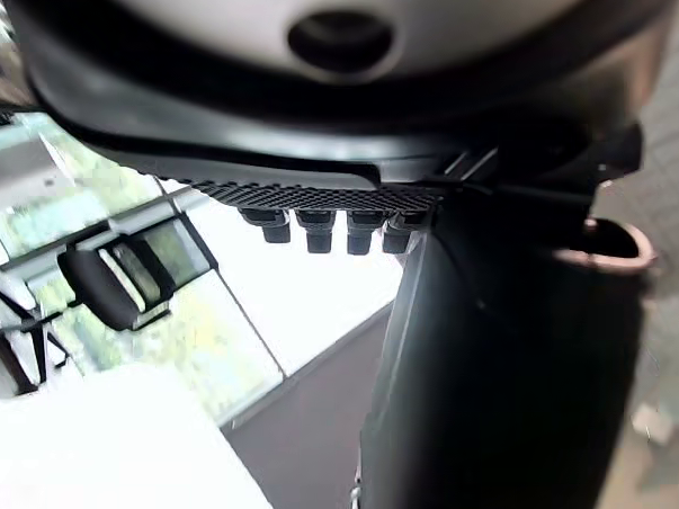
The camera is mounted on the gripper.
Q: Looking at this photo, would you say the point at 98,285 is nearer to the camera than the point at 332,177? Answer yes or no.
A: no
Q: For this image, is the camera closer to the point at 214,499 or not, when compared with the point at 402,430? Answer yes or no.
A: no
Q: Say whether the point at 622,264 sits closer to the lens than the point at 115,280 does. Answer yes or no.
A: yes
